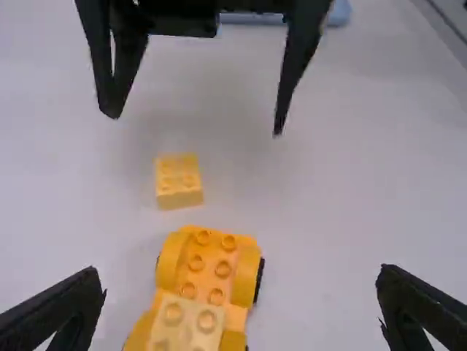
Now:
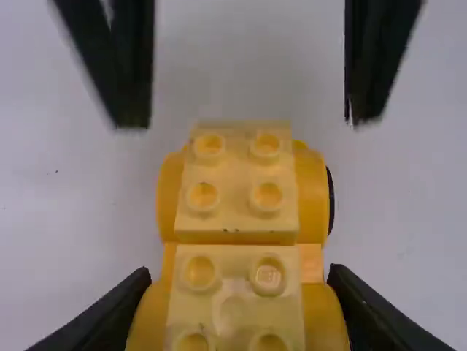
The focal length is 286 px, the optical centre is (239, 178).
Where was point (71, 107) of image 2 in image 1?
[122, 187]
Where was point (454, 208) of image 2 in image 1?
[365, 276]
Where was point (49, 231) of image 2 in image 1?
[106, 273]
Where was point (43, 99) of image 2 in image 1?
[103, 179]
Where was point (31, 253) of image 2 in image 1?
hidden
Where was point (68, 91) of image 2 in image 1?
[120, 175]
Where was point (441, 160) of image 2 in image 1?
[362, 243]
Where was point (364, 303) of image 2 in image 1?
on the gripper
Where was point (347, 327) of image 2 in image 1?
on the gripper
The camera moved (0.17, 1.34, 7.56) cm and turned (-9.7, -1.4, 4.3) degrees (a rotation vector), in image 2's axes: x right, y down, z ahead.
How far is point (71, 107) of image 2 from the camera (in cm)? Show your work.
In image 1: (122, 187)
Lens distortion: small
Without the rotation = (122, 187) rotated by (9.7, 1.4, -4.3) degrees = (129, 147)
Parallax in x = 129 - 71 = 58 px
Pixels from centre = 129 - 239 = -110 px
Depth = (focal length * move right - pixels from centre * move ahead) / parallax = (286 * 0.17 - (-110) * 7.56) / 58 = (48.62 - (-831.6)) / 58 = 880.22 / 58 = 15.2 cm
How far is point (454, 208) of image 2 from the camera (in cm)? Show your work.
In image 1: (365, 276)
Lens distortion: small
Without the rotation = (365, 276) rotated by (9.7, 1.4, -4.3) degrees = (373, 216)
Parallax in x = 373 - 454 = -81 px
Pixels from centre = 373 - 239 = 134 px
Depth = (focal length * move right - pixels from centre * move ahead) / parallax = (286 * 0.17 - 134 * 7.56) / (-81) = (48.62 - 1013.04) / (-81) = -964.42 / (-81) = 11.9 cm
